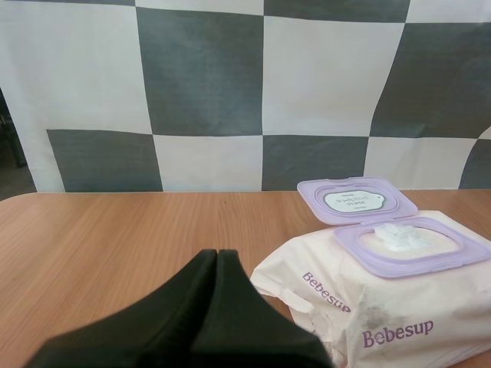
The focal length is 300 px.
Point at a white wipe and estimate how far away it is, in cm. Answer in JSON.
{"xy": [399, 234], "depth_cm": 24.1}
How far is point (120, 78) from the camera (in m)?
0.383
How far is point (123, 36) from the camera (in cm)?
35.9
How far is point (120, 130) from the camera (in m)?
0.417
